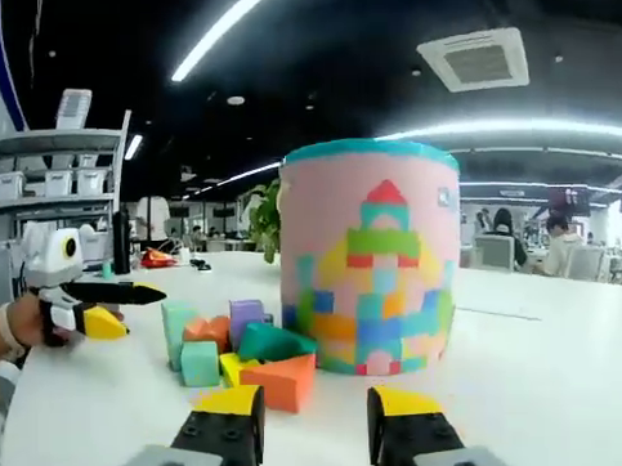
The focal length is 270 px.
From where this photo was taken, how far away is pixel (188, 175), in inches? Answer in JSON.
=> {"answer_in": 201.3}
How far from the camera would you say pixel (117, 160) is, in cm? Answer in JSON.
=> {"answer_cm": 181.4}
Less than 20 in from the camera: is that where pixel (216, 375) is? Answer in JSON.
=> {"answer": true}
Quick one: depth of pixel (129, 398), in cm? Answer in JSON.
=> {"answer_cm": 14.5}
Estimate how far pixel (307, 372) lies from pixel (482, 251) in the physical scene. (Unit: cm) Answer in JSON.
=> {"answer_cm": 275.1}
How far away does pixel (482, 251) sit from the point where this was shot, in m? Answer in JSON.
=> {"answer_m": 2.320}
